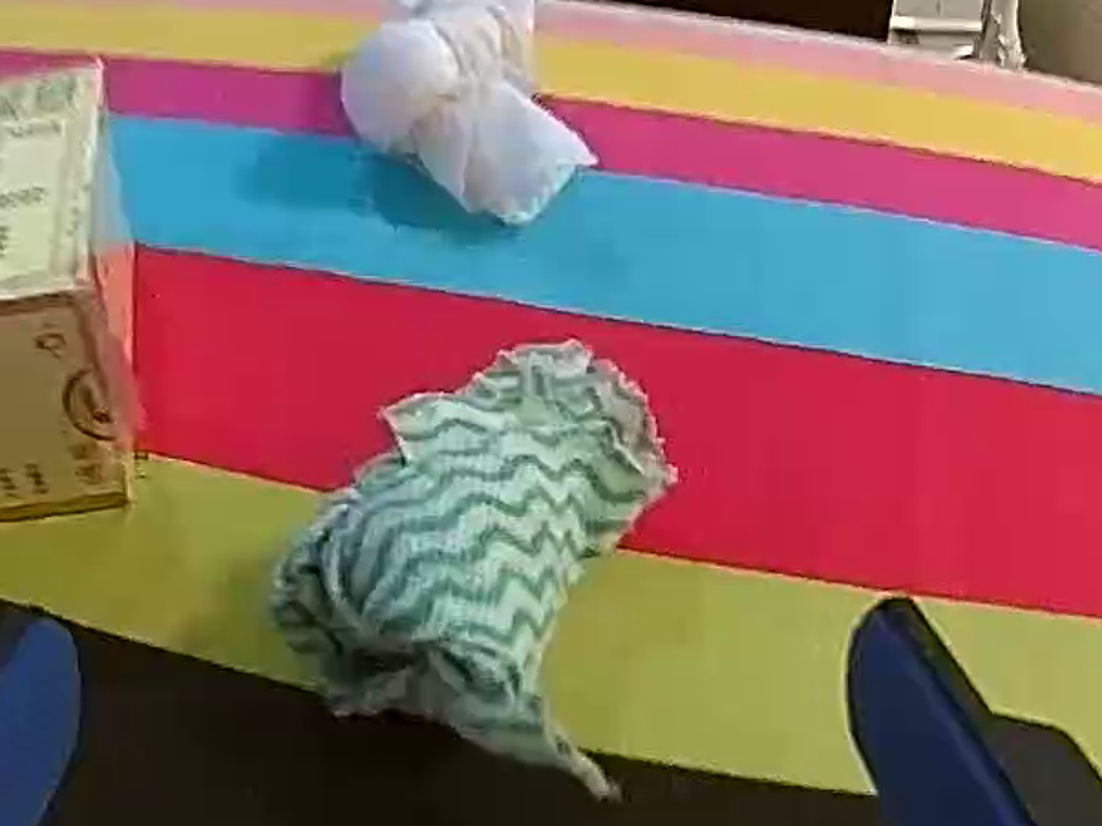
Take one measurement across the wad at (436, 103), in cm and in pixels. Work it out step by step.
Physical size ≈ 4.8 cm
Opposite edges: (353, 131), (532, 73)
Apparent size = √((532 − 353)² + (131 − 73)²) = 188 px
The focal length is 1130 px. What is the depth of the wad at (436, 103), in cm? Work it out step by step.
Distance = focal length × physical size / apparent size = 1130 × 4.8 / 188 = 28.9 cm
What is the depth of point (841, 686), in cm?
17.0
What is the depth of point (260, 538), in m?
0.199
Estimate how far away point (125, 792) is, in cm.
15.7
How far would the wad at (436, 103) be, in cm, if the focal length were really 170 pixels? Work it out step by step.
Distance = focal length × physical size / apparent size = 170 × 4.8 / 188 = 4.3 cm
